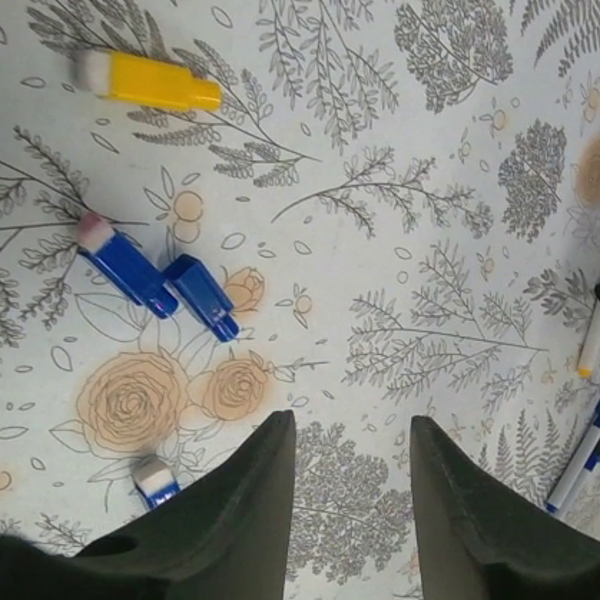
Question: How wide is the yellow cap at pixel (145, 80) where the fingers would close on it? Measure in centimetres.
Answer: 1.3 cm.

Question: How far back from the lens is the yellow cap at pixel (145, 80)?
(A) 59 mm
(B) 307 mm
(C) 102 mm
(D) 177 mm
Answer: D

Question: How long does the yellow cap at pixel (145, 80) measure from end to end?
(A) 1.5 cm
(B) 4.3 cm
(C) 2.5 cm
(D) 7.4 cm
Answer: B

